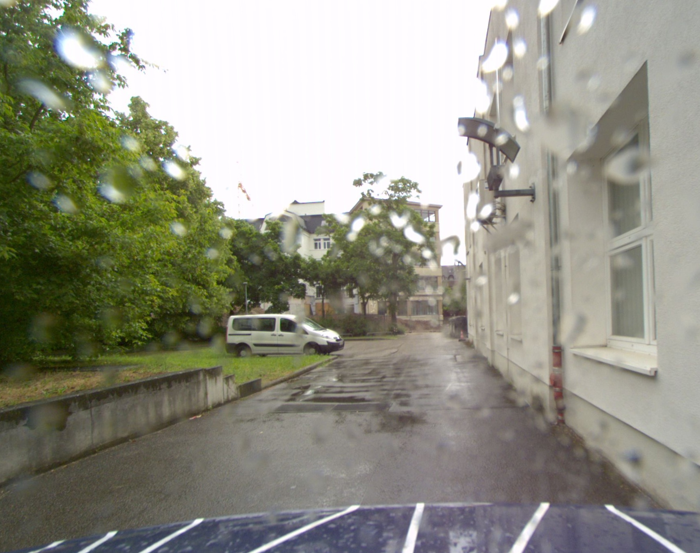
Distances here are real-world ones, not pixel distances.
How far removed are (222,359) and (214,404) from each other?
9255 millimetres

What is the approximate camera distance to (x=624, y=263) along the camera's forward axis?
3426 millimetres

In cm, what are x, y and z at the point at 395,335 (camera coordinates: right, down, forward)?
(384, 469, 2904)

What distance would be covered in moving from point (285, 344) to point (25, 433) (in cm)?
1156

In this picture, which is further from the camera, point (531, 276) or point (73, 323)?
point (73, 323)

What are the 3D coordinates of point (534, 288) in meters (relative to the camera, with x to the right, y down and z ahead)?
(2.78, 0.16, 5.14)

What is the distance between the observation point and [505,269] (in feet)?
24.5

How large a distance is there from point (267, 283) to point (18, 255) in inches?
999

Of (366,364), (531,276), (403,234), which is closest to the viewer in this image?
(531,276)

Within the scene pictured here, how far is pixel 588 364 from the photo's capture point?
3.79m

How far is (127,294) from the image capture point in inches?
318

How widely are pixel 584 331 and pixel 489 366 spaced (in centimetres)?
650

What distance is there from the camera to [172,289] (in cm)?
933

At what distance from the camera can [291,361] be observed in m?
14.2

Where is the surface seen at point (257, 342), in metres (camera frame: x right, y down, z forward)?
(-3.64, 2.80, 16.14)

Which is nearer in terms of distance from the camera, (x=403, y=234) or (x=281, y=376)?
(x=281, y=376)

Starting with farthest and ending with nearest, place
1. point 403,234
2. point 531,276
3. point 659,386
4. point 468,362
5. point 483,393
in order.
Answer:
1. point 403,234
2. point 468,362
3. point 483,393
4. point 531,276
5. point 659,386

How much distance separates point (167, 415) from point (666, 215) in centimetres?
675

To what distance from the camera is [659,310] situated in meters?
2.12

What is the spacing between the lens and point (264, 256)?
33571 mm

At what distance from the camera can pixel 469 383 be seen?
820 centimetres

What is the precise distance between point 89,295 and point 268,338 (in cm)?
870
